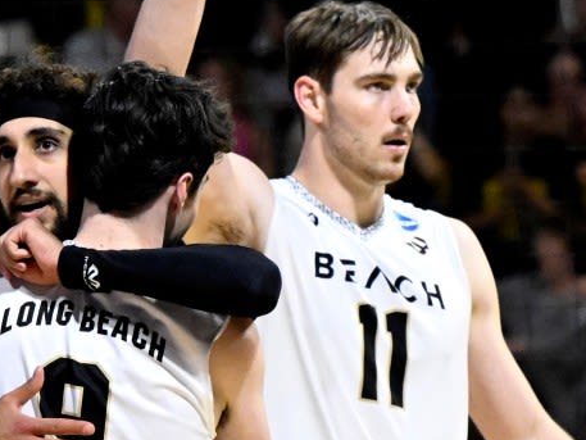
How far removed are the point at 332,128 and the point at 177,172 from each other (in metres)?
2.25

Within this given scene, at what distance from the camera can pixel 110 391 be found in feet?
21.1

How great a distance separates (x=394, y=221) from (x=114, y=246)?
243cm

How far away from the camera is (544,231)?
606 inches

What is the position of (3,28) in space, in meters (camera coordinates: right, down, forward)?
(-1.35, -0.89, 17.41)

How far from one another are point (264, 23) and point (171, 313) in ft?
35.3

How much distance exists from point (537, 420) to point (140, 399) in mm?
2758

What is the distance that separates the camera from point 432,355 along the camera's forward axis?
859 cm

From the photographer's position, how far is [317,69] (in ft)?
29.9

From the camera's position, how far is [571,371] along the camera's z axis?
51.3 ft

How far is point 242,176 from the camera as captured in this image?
8.71m

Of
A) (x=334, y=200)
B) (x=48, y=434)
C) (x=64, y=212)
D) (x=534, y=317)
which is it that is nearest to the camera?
(x=48, y=434)

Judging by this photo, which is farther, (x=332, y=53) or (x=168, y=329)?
(x=332, y=53)

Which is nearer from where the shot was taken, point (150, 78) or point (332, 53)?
point (150, 78)

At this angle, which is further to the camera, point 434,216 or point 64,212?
point 434,216

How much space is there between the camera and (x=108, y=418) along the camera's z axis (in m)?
6.40

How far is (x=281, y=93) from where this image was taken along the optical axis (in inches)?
688

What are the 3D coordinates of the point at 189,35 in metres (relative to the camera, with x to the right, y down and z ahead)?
(-0.23, -0.40, 8.22)

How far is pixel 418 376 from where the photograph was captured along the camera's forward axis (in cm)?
857

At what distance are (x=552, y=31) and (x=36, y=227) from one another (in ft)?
36.3

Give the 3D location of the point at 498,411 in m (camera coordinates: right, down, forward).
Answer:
(0.50, 0.46, 9.09)

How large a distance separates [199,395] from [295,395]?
1859mm

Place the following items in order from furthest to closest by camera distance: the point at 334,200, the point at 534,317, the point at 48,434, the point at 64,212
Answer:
the point at 534,317, the point at 334,200, the point at 64,212, the point at 48,434
